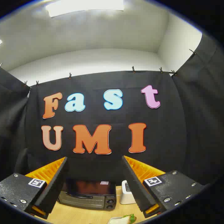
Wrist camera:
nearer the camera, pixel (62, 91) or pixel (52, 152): pixel (52, 152)
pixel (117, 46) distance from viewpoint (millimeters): 2010
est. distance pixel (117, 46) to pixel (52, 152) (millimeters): 2700
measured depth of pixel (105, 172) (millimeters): 704
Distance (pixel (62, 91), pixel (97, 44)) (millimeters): 1806
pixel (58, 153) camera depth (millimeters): 760
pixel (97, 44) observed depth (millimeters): 1860
